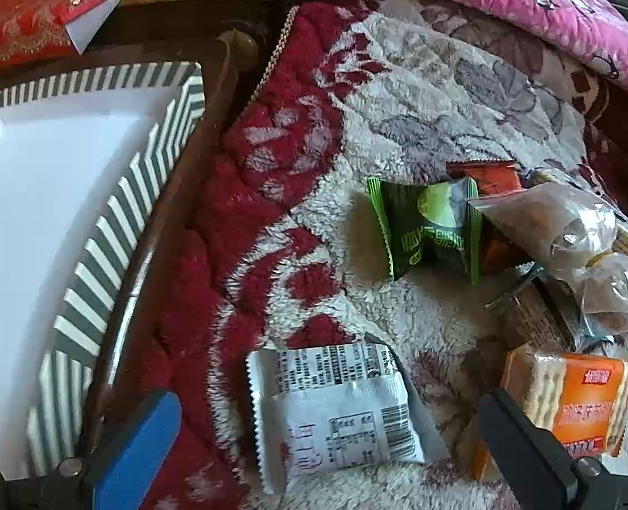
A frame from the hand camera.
1. Compute the depth of the white snack packet seen at 340,417 in camera coordinates. Use meters. Reply in plain English.
Estimated at 0.136 m.
2. Is the camera more than 0.4 m away from the spot at 283,243? Return a boolean.
False
3. Going by depth from the camera, is the spot at 166,230 the nearer one relative to the spot at 147,149? Return a boolean.
False
4. Measure the straight-line distance from the white snack packet seen at 340,417 to the spot at 252,211. Use meters. Reply in plain English.
My estimate is 0.126 m.
5. Guess how far the spot at 106,333 is from the lens. Use meters. Reply in plain English.
Its depth is about 0.138 m.
6. Who is nearer to the camera, the spot at 179,124 or the spot at 264,408? Reply in plain English.
That's the spot at 264,408.
7. Is the gap between the camera and the spot at 252,211 smaller than 0.1 m? Return a boolean.
False
